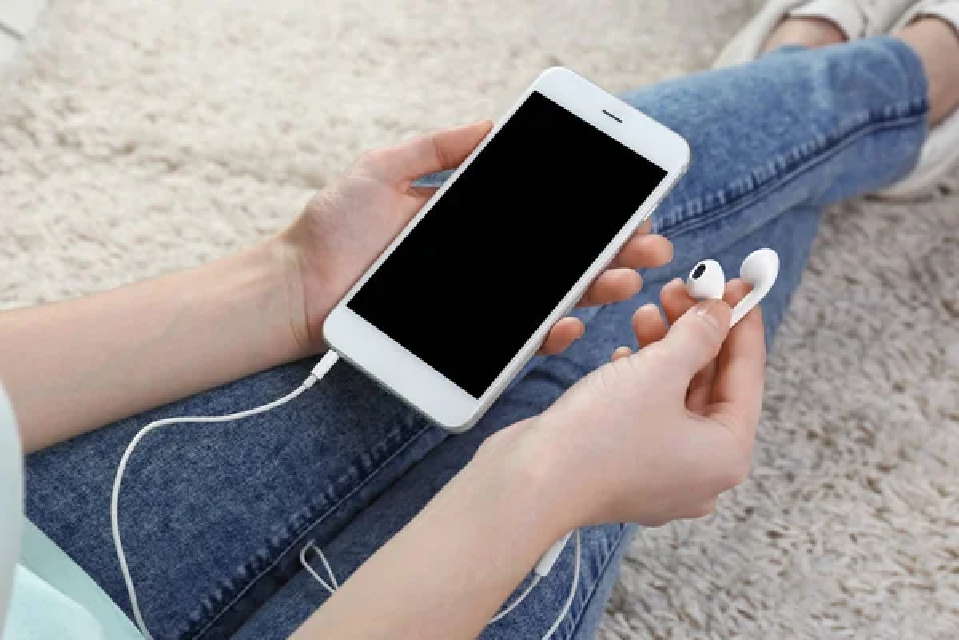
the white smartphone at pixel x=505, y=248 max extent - 15.3 cm.
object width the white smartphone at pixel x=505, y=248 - 7.3 cm.
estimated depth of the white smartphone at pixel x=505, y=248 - 56.5 cm.
